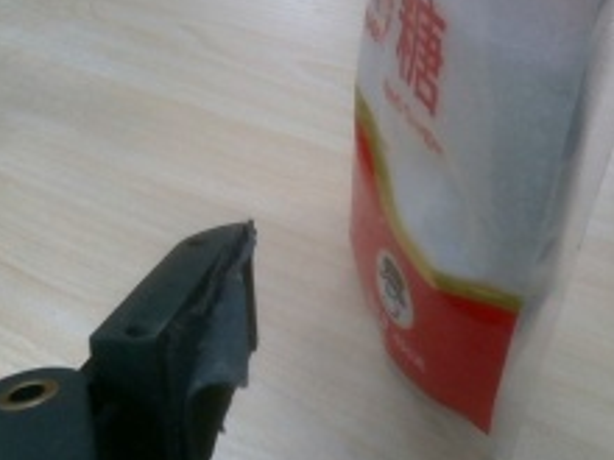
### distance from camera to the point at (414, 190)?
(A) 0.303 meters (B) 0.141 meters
(B) 0.141 meters

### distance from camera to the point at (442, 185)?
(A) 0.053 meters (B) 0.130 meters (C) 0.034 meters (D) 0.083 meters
(B) 0.130 meters

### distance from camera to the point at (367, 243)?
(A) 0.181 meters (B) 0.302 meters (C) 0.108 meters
(A) 0.181 meters

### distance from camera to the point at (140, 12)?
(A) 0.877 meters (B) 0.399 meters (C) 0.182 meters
(B) 0.399 meters

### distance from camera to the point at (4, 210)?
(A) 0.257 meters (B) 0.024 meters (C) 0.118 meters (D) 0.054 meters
(A) 0.257 meters

